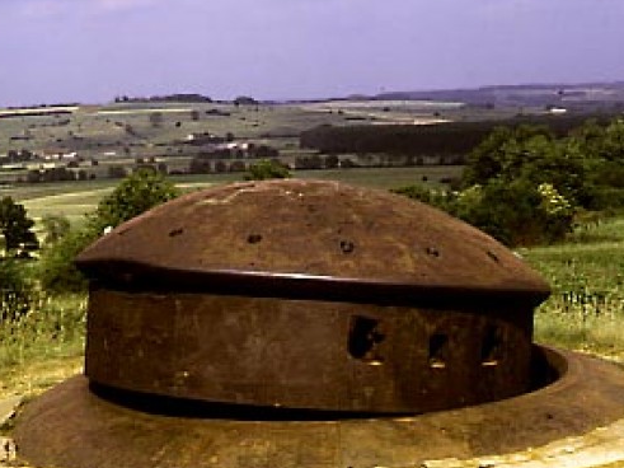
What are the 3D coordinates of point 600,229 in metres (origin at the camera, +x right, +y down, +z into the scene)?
(8.69, -0.13, 33.11)

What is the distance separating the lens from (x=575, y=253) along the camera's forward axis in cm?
2535

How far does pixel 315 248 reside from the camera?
6.61 meters

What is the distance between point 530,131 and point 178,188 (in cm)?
2354

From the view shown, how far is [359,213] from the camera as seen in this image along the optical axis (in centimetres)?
712

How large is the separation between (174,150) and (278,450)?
69020 mm

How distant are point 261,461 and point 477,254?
79.7 inches

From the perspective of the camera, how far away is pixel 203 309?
653cm

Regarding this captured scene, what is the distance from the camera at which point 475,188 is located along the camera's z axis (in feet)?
116

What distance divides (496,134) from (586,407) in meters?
39.6

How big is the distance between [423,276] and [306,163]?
47.2 m

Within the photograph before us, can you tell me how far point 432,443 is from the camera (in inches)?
250

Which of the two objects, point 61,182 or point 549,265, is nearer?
point 549,265

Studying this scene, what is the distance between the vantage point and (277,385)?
6.42 m

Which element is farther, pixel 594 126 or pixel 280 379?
pixel 594 126

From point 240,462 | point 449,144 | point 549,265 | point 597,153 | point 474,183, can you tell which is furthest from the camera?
point 449,144

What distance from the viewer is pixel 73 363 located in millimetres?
10625

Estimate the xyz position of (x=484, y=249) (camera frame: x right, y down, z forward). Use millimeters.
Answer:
(1158, 107, 7353)

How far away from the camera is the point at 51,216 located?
113ft

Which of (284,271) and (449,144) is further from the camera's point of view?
(449,144)

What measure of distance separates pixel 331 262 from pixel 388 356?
0.66 m

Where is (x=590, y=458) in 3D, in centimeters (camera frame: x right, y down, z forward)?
(163, 132, 643)

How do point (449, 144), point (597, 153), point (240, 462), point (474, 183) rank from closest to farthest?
1. point (240, 462)
2. point (474, 183)
3. point (597, 153)
4. point (449, 144)
